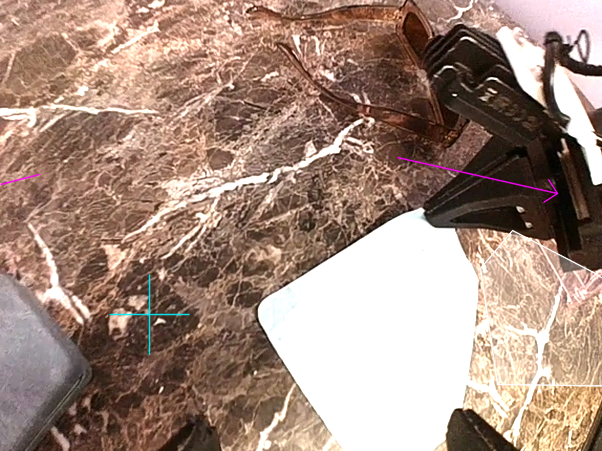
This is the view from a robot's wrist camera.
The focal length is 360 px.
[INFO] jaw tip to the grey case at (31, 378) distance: 13 cm
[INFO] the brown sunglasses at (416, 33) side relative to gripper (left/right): right
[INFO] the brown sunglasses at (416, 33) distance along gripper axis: 27 cm
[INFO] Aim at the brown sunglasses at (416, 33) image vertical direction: up
